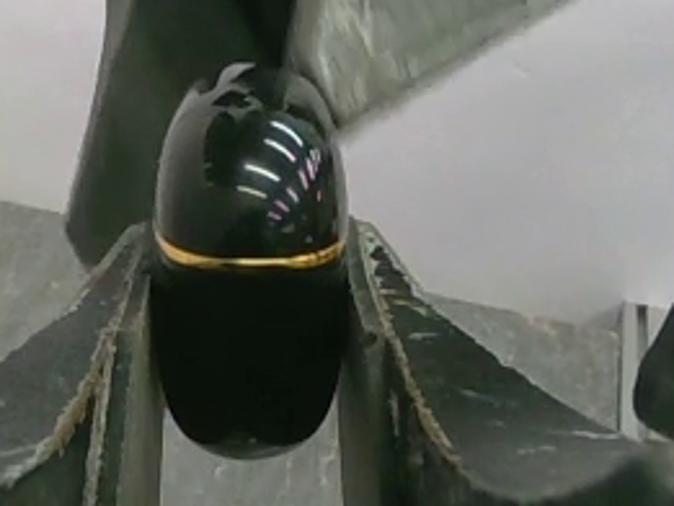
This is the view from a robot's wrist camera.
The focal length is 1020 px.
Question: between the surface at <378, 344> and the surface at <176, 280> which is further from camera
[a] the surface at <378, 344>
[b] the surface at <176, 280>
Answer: [b] the surface at <176, 280>

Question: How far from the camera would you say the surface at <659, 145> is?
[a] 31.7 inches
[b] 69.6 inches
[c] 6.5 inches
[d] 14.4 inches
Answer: [a] 31.7 inches

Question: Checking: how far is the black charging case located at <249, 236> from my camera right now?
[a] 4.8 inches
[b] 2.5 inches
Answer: [a] 4.8 inches

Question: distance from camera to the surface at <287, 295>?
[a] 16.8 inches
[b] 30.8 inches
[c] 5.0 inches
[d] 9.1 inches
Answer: [c] 5.0 inches

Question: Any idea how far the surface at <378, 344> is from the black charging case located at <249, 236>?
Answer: 1.1 inches

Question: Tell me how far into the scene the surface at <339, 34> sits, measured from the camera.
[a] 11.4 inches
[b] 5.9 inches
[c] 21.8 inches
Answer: [b] 5.9 inches

